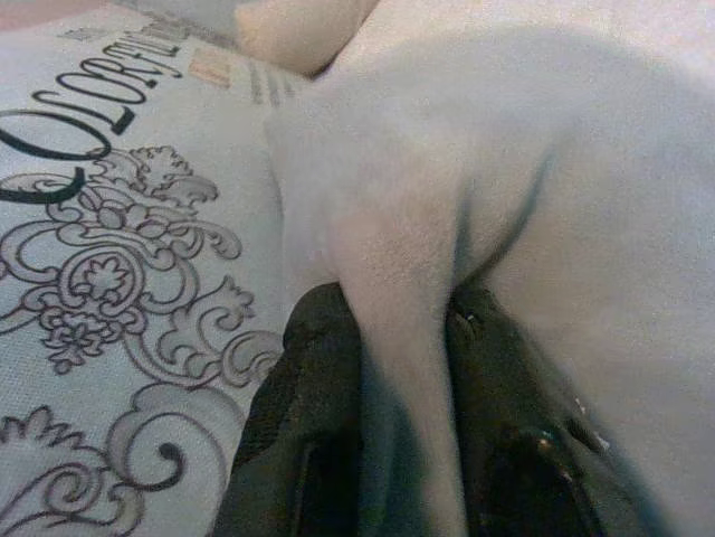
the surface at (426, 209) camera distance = 8.7 cm.
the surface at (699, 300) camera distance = 8.0 cm.
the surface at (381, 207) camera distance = 9.0 cm.
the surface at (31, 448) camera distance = 12.9 cm.
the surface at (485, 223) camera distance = 8.9 cm.
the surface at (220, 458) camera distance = 15.5 cm.
